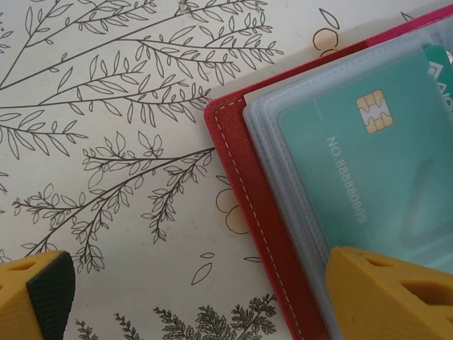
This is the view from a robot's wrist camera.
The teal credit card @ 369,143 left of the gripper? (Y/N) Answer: N
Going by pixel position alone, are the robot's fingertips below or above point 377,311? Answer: The robot's fingertips appear above point 377,311 in the picture.
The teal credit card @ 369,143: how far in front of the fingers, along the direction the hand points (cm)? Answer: About 1.6 centimetres, forward only.
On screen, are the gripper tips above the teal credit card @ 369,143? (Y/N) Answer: N.
